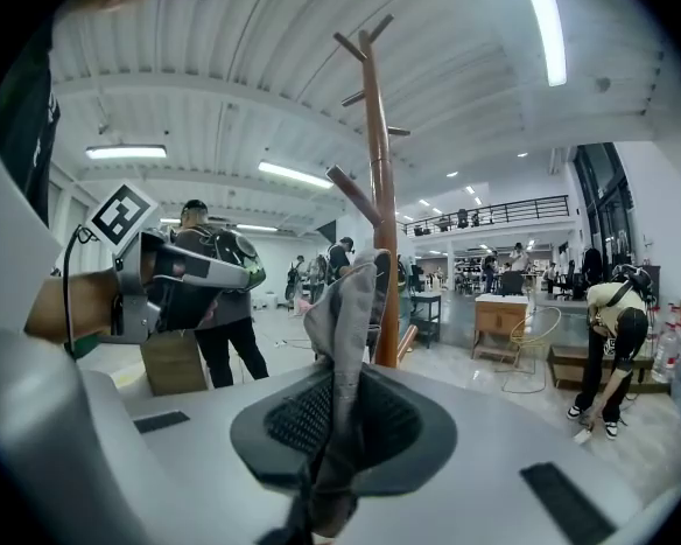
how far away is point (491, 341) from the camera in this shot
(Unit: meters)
1.89
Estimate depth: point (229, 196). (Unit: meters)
3.88
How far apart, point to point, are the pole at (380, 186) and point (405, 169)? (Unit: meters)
3.35
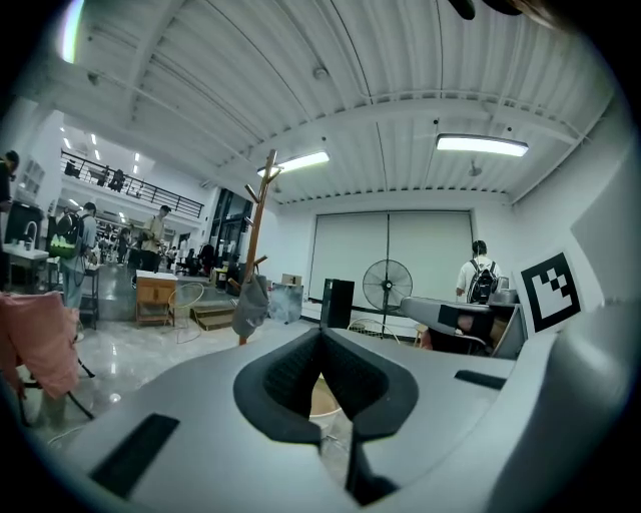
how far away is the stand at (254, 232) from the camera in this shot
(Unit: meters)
0.67
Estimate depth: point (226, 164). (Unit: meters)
2.58
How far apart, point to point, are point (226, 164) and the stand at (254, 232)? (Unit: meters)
3.03
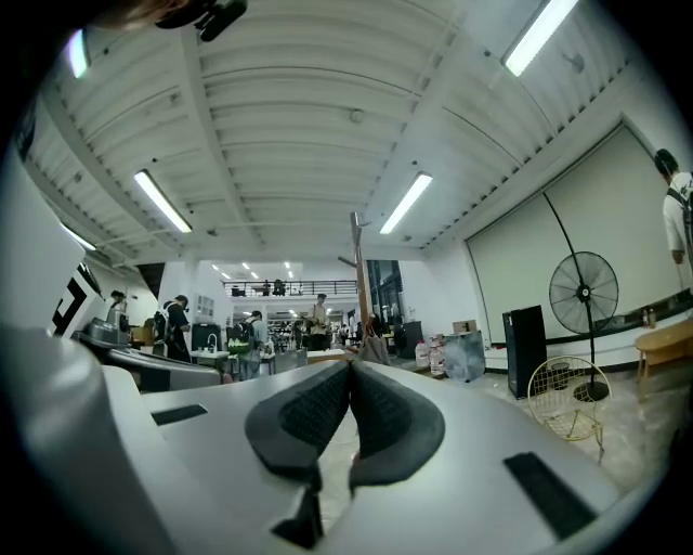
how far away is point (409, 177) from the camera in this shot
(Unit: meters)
2.08
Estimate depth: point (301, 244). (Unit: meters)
3.72
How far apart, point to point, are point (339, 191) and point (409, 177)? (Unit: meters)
1.07
